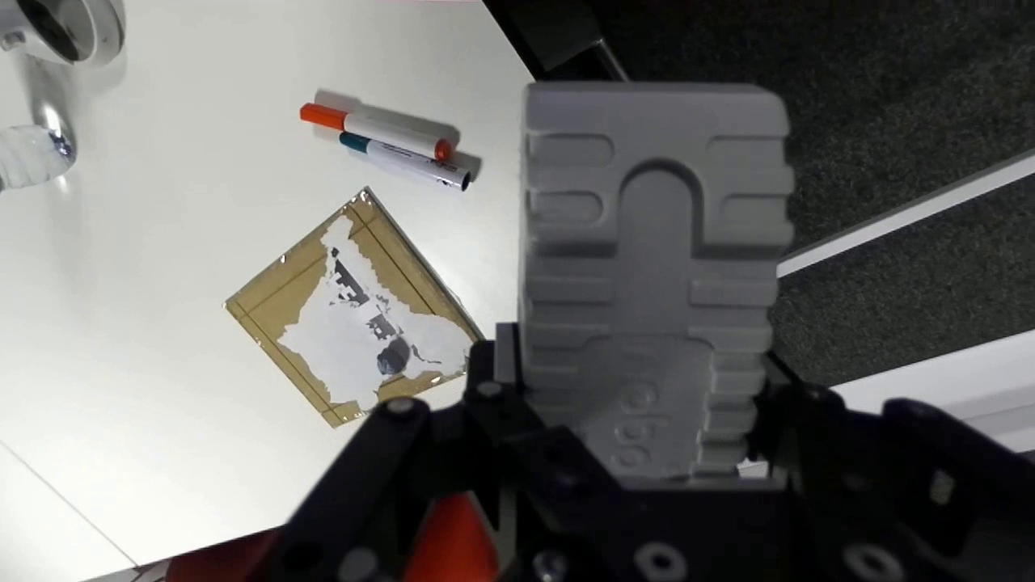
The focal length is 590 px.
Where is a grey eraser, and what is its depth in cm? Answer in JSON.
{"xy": [655, 242], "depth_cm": 12.8}
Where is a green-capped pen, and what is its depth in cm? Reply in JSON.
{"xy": [409, 162], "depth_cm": 46.4}
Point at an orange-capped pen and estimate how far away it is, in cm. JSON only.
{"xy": [388, 134], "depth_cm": 46.2}
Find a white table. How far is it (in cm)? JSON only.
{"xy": [162, 219], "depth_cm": 63.0}
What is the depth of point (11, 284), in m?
0.81
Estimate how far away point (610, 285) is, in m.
0.13
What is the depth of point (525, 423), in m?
0.11
